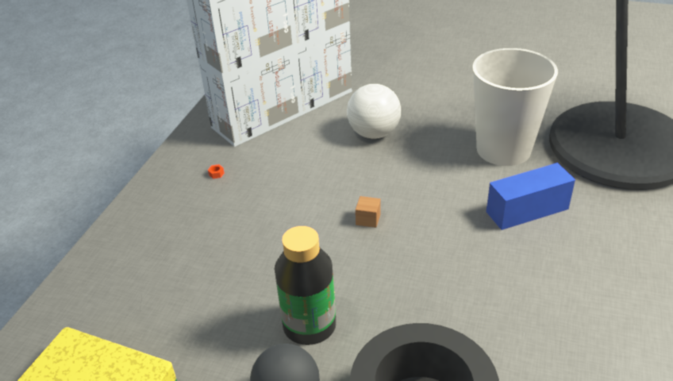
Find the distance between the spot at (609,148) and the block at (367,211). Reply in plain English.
About 29.9 cm.
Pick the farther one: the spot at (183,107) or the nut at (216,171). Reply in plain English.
I'd go with the spot at (183,107).
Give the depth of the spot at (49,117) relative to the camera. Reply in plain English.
Roughly 212.0 cm from the viewpoint.
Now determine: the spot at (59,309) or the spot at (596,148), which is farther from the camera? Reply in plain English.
The spot at (596,148) is further.
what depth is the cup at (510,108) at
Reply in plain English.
About 74.7 cm.
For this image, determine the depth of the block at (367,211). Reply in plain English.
The camera is 72.5 cm from the block at (367,211).
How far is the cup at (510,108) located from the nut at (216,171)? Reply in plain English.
I get 34.3 cm.
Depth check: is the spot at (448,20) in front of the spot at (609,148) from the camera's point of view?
no
